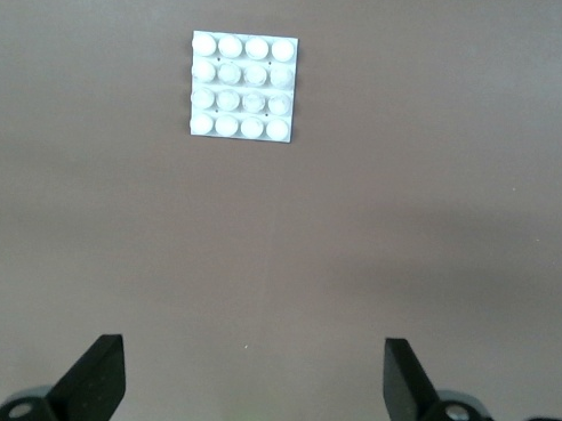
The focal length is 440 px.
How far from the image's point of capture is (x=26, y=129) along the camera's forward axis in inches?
22.85

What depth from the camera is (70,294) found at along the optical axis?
644 millimetres

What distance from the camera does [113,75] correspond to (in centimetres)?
55.6

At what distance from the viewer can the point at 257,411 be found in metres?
0.682

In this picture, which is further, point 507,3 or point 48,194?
point 48,194

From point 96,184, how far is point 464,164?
1.599ft

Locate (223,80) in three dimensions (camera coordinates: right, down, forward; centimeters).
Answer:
(-7.1, -16.1, 53.8)

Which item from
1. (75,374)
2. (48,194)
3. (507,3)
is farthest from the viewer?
(48,194)

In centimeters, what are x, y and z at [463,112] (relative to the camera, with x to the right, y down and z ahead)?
(23.0, -12.4, 54.6)

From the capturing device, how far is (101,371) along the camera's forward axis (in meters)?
0.139

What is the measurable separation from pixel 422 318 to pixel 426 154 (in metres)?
0.234

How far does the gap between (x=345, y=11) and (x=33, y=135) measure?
1.424 feet

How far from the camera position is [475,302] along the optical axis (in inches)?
24.26

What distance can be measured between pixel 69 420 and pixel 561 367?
71.3cm

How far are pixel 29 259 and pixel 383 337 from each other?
0.515 meters

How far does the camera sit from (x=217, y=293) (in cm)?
63.2

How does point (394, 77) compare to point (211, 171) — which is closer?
point (394, 77)

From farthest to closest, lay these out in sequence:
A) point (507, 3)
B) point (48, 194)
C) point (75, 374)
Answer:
1. point (48, 194)
2. point (507, 3)
3. point (75, 374)

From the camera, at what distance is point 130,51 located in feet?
1.794

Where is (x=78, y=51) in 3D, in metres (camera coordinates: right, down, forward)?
(-0.257, -0.201, 0.550)

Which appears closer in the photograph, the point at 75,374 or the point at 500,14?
the point at 75,374

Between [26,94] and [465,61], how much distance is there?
56.0 centimetres

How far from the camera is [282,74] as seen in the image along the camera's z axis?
20.97 inches
